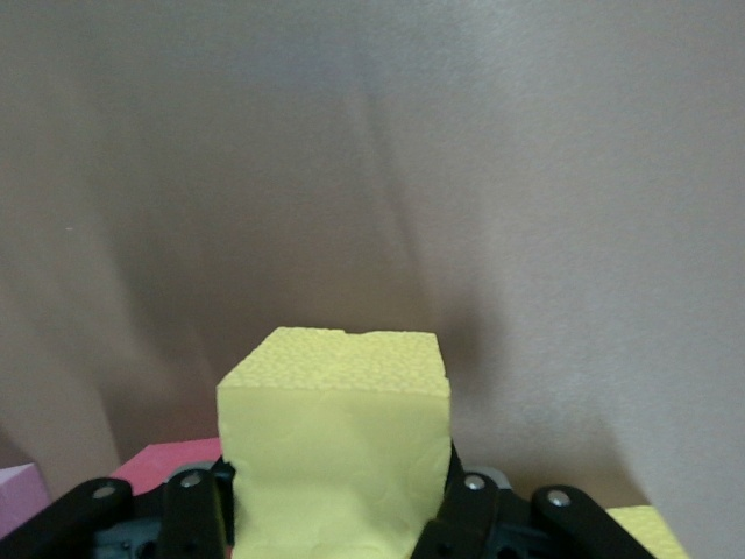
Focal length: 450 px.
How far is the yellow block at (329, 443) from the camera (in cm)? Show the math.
Real span ≈ 5.8 cm
Endpoints: (222, 443), (449, 443)
Span in pixels = 449 - 222 = 227 px
Distance = focal length × real span / span in pixels = 450 × 5.8 / 227 = 11.5 cm
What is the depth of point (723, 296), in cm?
15.1
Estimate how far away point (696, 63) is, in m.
0.142
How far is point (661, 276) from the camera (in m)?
0.153
